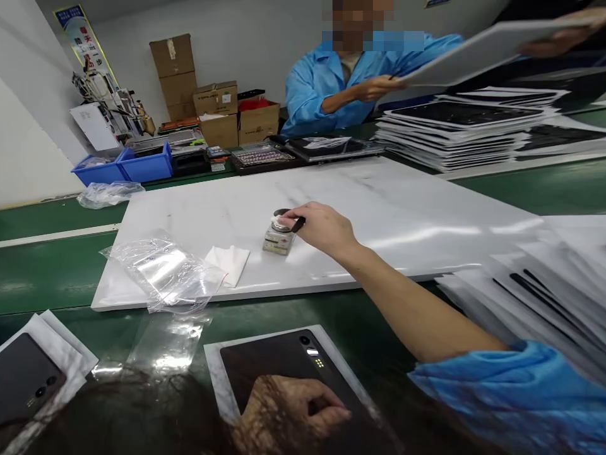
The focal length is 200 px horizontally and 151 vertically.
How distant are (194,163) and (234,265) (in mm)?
682

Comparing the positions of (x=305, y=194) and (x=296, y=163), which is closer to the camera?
(x=305, y=194)

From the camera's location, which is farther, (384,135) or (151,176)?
(384,135)

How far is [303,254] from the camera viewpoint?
491 millimetres

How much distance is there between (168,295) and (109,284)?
14.1 cm

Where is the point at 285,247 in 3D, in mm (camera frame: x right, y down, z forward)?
(-30, 53, 447)

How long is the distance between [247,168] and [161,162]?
0.36 meters

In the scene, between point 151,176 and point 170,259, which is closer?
point 170,259

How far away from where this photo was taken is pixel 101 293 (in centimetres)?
28.2

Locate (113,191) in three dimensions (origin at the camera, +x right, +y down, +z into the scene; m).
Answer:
(-0.625, -0.178, 0.517)

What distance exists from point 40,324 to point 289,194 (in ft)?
2.50

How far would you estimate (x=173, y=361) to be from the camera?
288 millimetres

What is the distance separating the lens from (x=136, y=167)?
24.13 inches

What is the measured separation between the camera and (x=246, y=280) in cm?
40.3

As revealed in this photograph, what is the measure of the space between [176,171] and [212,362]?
2.742 ft

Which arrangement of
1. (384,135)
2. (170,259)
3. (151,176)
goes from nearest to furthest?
(170,259) → (151,176) → (384,135)

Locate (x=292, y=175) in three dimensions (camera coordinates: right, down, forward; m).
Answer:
(-0.028, -0.230, 0.757)

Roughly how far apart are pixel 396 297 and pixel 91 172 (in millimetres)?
975

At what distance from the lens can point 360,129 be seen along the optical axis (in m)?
1.37

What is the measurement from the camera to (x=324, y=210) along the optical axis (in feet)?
1.22

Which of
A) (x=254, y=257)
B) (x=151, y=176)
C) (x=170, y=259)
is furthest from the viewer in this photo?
(x=151, y=176)

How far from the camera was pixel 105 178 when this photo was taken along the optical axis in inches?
21.95

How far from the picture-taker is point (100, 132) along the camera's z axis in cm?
57.8
